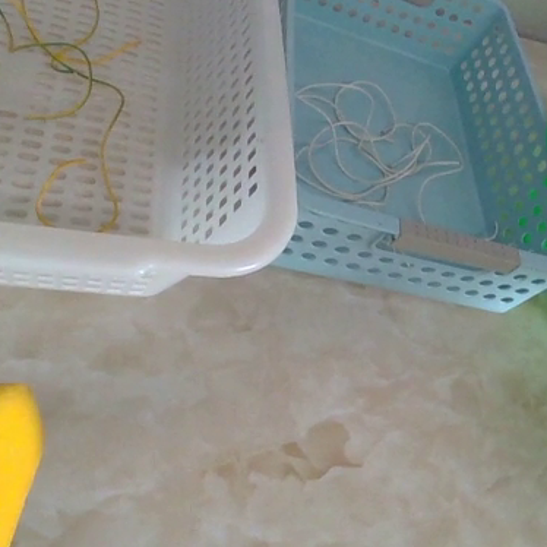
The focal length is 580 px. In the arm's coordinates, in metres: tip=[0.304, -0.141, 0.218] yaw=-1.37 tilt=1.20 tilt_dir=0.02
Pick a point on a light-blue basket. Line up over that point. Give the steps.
Light-blue basket: at (530, 144)
Spot straight below the gripper: below the image
Error right in the image ≈ 0.227 m
Error up in the image ≈ 0.285 m
Image right, in the arm's axes = (cos(yaw), sin(yaw)) = (cos(-1.37), sin(-1.37)) = (0.199, -0.980)
Image up, in the arm's axes = (-sin(yaw), cos(yaw)) = (0.980, 0.199)
Move = error right × image right + error up × image up = 0.227 × (0.199, -0.980) + 0.285 × (0.980, 0.199) = (0.324, -0.166) m
Goal = tip + move = (0.304, -0.141) + (0.324, -0.166) = (0.628, -0.307) m
Distance to move = √(0.324² + (-0.166)²) = 0.364 m
Lined up before the move (within 0.02 m)? 0.364 ≥ 0.02, so no
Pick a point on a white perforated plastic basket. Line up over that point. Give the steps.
White perforated plastic basket: at (215, 114)
Spot straight below the gripper: below the image
Error right in the image ≈ -0.005 m
Error up in the image ≈ 0.217 m
Image right, in the arm's axes = (cos(yaw), sin(yaw)) = (cos(-1.37), sin(-1.37)) = (0.199, -0.980)
Image up, in the arm's axes = (-sin(yaw), cos(yaw)) = (0.980, 0.199)
Move = error right × image right + error up × image up = -0.005 × (0.199, -0.980) + 0.217 × (0.980, 0.199) = (0.212, 0.048) m
Goal = tip + move = (0.304, -0.141) + (0.212, 0.048) = (0.516, -0.093) m
Distance to move = √(0.212² + 0.048²) = 0.217 m
Lined up before the move (within 0.02 m)? 0.217 ≥ 0.02, so no
